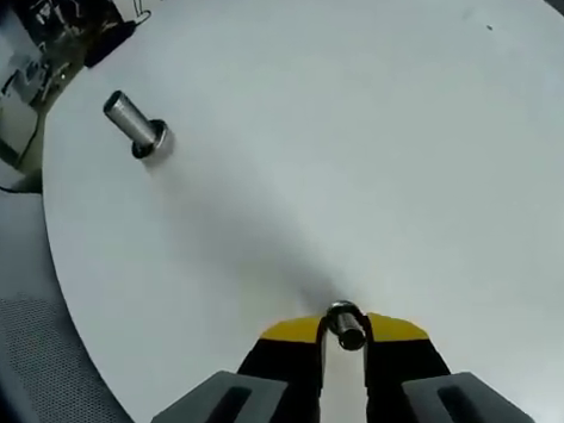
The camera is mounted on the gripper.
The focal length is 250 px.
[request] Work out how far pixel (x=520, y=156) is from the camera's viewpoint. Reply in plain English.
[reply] That's 135 millimeters.
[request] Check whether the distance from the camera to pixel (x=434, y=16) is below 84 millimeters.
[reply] No
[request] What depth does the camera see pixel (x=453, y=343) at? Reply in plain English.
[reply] Looks like 114 millimeters.
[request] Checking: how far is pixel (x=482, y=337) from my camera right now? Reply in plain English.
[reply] It's roughly 110 millimeters from the lens.
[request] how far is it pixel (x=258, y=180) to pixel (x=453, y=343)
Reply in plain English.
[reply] Just about 165 millimeters.
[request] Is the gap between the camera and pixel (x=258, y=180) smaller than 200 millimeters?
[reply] Yes
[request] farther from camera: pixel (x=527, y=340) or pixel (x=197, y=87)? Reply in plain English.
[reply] That would be pixel (x=197, y=87).
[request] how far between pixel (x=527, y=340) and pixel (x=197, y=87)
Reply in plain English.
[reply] 344 millimeters or so.
